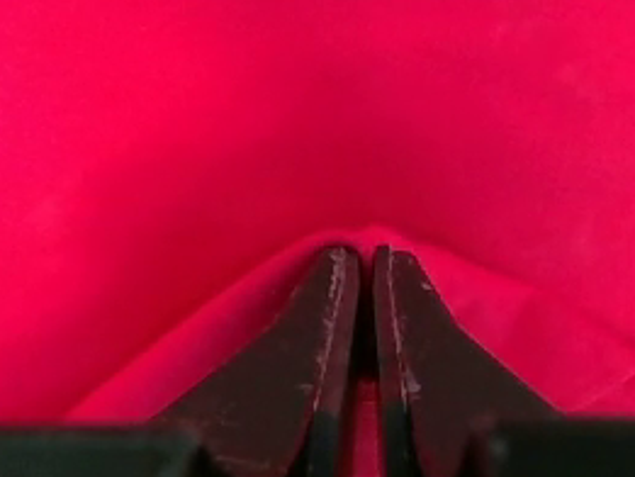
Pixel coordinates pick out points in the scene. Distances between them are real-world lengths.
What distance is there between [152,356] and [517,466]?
0.17m

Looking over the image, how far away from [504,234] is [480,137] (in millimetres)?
22

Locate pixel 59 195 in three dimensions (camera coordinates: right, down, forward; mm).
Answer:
(-50, -9, 191)

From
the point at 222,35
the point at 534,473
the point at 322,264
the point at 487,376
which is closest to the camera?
the point at 534,473

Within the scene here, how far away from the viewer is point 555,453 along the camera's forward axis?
33mm

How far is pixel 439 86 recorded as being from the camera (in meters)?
0.20

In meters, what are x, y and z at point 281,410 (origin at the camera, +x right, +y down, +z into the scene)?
(-0.003, 0.015, 0.085)

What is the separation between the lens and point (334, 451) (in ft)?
0.24

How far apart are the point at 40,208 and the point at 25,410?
0.136 feet

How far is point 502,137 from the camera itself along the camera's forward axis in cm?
20.0

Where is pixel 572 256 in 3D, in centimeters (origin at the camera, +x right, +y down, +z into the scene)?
(5.7, 0.4, 21.1)

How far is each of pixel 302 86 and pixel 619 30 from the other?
0.227 feet

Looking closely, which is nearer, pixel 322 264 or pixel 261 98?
pixel 322 264

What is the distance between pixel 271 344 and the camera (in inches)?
4.06

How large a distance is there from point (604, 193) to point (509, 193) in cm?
2.2

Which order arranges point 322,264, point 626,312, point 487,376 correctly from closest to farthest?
1. point 487,376
2. point 322,264
3. point 626,312

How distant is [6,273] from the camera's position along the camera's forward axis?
19.4cm

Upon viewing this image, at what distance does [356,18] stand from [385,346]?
0.10m

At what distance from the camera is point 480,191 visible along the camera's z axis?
7.98 inches

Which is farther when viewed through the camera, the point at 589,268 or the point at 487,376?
the point at 589,268

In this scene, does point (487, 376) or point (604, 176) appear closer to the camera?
point (487, 376)

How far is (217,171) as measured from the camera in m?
0.19

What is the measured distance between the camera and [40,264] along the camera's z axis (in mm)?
194
